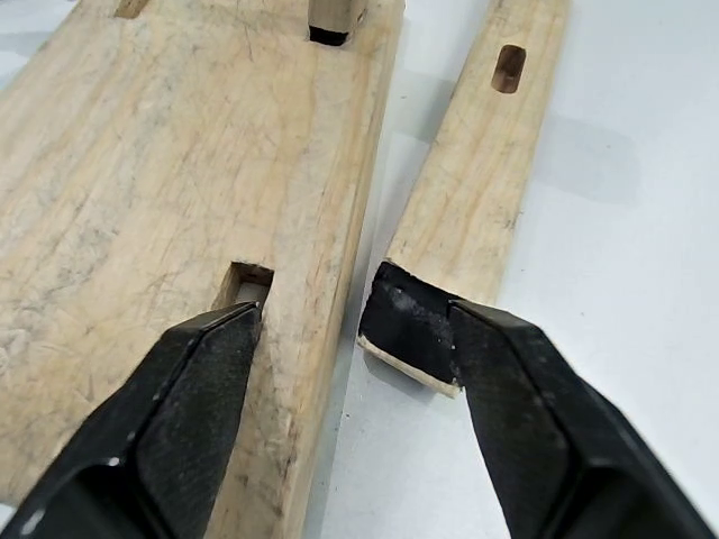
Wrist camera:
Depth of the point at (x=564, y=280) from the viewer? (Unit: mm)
130

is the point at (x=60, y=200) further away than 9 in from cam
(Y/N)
N.

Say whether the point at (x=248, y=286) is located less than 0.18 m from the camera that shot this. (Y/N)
Y.

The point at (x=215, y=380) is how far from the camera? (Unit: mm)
73

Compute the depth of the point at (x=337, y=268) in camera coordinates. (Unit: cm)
10.2

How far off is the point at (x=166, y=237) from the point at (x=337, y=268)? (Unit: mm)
53

